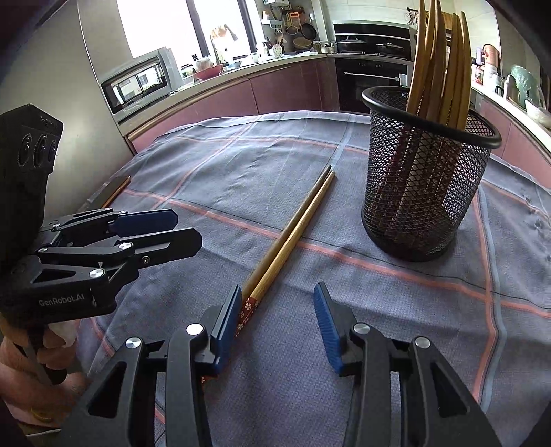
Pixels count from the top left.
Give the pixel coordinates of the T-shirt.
This photo doesn't show any T-shirt.
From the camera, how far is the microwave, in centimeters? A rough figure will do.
About 54 centimetres from the camera.
